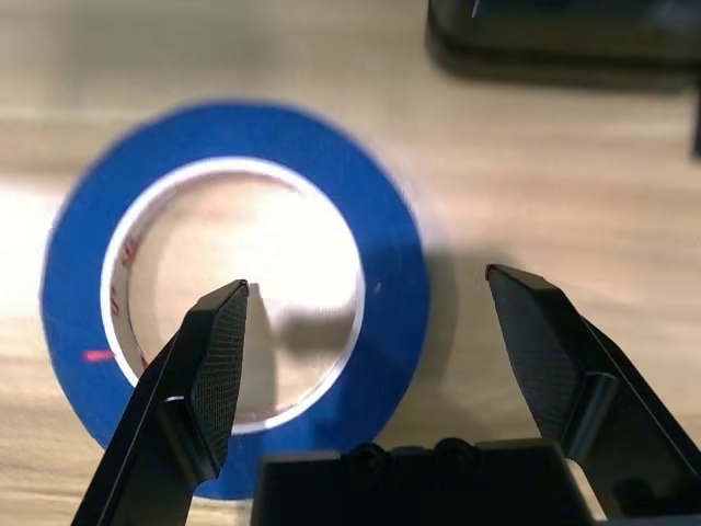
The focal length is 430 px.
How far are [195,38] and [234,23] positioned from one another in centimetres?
1.7

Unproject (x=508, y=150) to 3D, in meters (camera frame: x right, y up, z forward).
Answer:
(0.063, 0.043, 0.165)

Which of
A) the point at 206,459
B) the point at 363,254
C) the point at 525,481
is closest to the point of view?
the point at 525,481

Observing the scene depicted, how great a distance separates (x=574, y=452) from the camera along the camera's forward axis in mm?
87

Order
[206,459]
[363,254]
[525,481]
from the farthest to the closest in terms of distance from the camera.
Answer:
1. [363,254]
2. [206,459]
3. [525,481]

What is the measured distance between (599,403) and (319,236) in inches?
4.23

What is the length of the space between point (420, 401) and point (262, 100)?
0.425 ft

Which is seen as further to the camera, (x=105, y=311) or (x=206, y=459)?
(x=105, y=311)

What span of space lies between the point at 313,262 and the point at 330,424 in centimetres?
5.8

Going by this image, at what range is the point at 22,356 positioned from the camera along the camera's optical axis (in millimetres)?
166

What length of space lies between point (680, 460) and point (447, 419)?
0.316 ft

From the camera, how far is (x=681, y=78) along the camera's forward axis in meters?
0.164

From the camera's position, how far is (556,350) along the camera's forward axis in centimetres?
8.8

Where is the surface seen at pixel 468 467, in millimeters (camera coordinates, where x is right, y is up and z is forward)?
(18, -31, 64)

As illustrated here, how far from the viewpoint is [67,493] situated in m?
0.163

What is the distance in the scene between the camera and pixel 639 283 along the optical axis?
15.6 cm

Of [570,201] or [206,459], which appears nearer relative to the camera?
[206,459]

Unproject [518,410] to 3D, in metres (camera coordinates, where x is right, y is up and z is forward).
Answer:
(0.063, -0.053, 0.155)

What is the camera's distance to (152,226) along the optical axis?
0.545 feet

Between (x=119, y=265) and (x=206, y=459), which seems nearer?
(x=206, y=459)

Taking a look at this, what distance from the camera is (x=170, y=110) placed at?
169 mm

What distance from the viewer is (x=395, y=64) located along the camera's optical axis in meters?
0.170

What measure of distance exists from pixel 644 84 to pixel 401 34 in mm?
96
